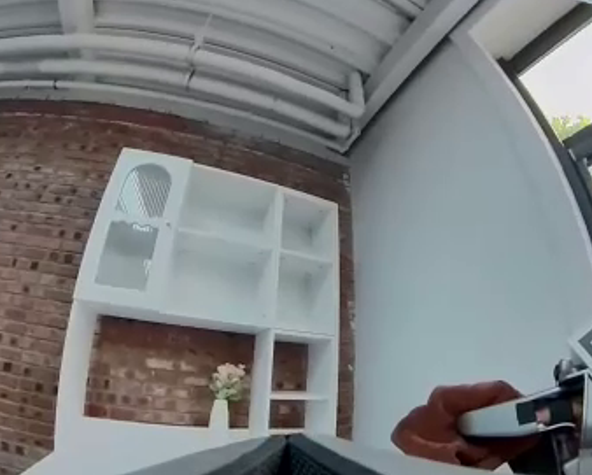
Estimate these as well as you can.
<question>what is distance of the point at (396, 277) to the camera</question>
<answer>130.5 centimetres</answer>
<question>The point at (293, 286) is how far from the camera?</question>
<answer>132.4 centimetres</answer>
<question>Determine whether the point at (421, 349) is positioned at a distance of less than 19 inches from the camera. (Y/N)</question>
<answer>N</answer>
